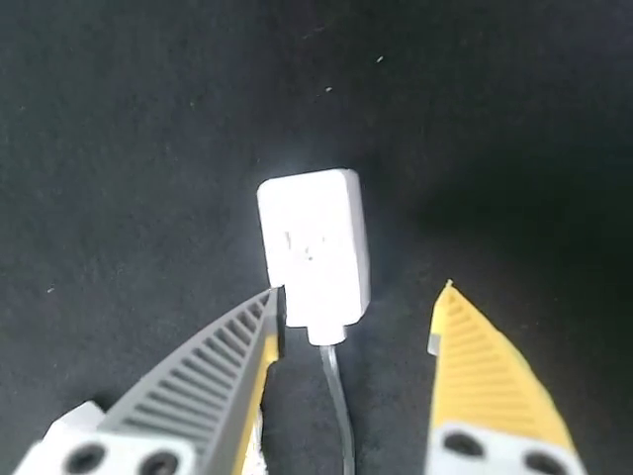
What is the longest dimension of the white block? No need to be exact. I'd guess 2 inches.
